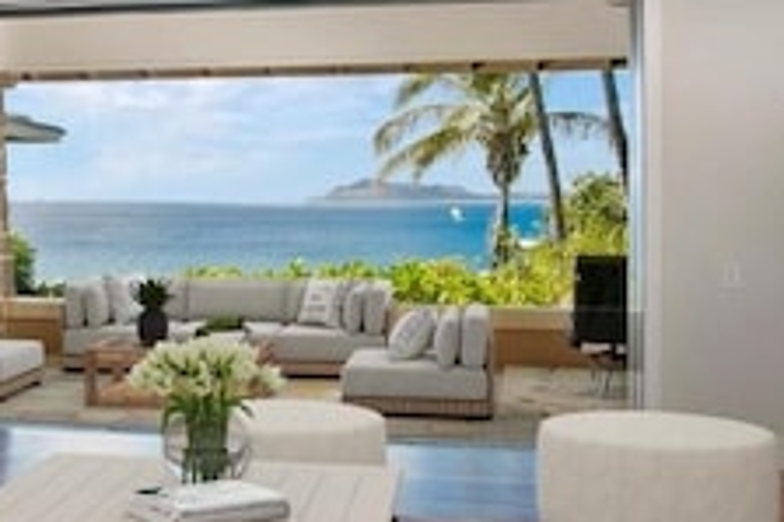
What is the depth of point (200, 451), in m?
3.105
